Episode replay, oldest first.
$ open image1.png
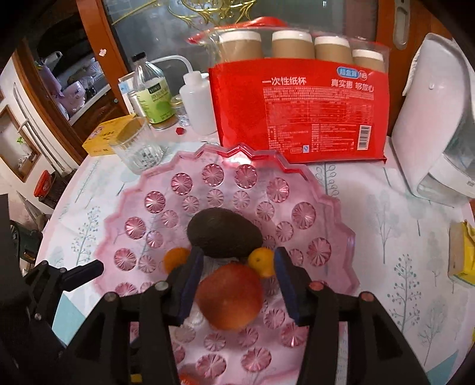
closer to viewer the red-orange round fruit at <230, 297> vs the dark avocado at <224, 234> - the red-orange round fruit
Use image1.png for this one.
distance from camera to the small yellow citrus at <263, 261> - 17 cm
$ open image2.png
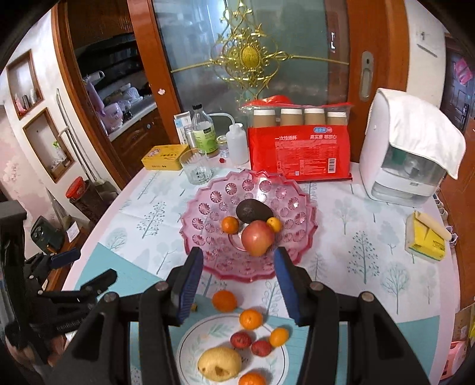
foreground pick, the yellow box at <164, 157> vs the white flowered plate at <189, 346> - the white flowered plate
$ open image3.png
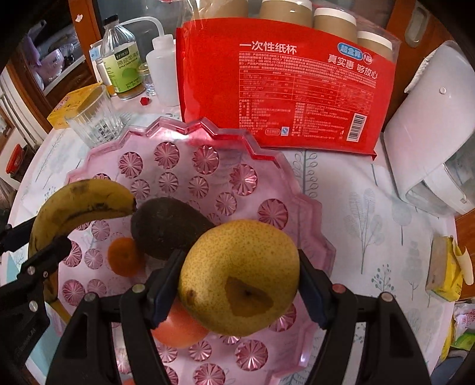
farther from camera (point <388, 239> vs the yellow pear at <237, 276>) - point <388, 239>
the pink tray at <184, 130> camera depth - 16 cm
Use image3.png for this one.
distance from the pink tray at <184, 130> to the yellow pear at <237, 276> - 14 cm
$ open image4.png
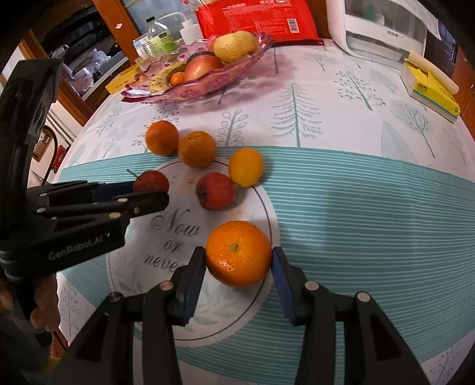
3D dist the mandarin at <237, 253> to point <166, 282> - 4 cm
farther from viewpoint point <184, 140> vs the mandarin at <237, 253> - point <184, 140>
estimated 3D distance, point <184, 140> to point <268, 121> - 10 cm
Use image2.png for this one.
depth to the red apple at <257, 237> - 33 cm
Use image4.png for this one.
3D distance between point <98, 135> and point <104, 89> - 124 cm
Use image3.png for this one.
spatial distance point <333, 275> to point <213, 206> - 16 cm
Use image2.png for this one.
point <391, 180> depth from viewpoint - 32 cm
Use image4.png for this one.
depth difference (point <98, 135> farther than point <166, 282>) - 25 cm
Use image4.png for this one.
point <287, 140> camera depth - 18 cm
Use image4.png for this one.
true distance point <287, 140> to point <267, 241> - 12 cm
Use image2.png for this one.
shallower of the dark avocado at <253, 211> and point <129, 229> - the dark avocado at <253, 211>
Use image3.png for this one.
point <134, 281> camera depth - 16 cm
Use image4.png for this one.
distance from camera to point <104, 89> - 95 cm
